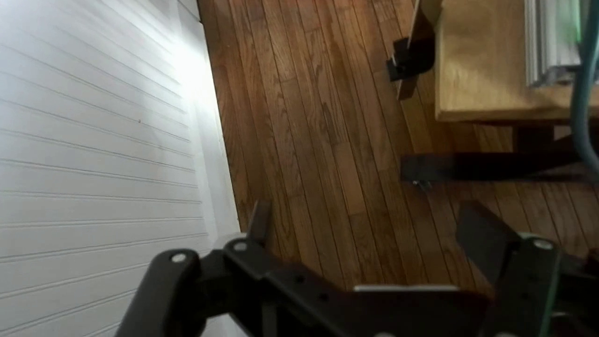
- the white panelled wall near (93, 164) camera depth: 24 inches
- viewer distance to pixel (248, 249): 4 inches
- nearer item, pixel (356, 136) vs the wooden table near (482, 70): the wooden table near (482, 70)
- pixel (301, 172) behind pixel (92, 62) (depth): 16 inches
